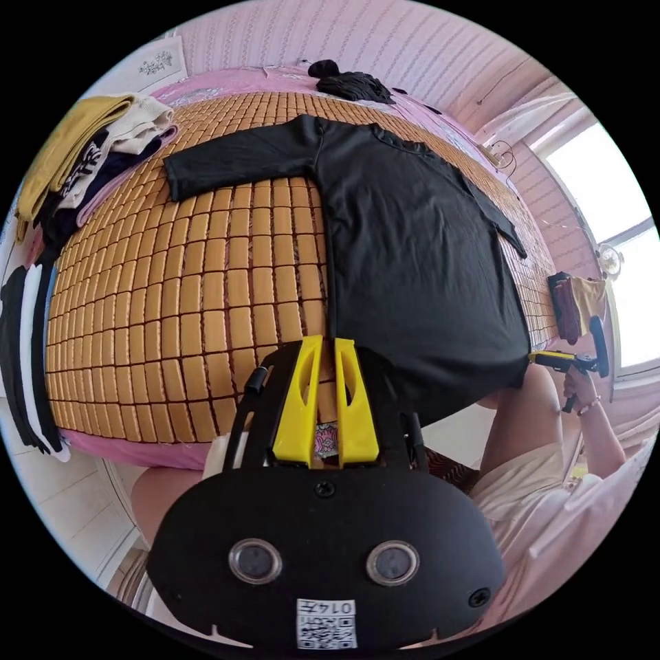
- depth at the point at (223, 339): 0.165 m
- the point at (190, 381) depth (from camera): 0.149 m
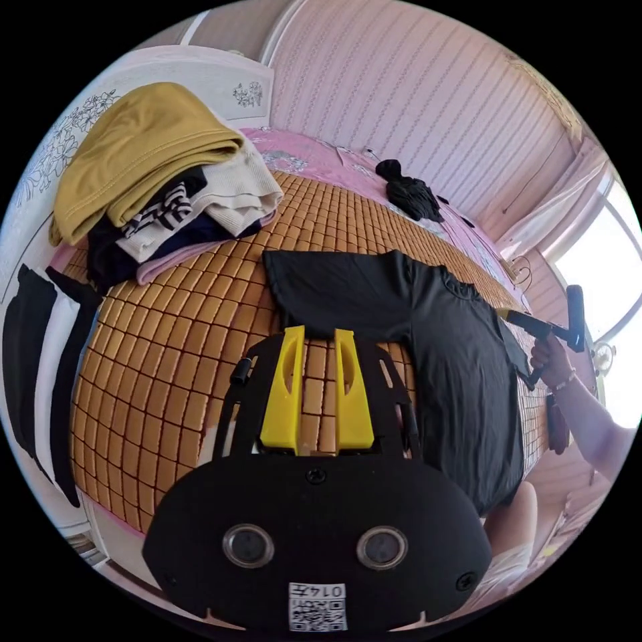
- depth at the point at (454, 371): 0.300 m
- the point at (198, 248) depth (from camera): 0.235 m
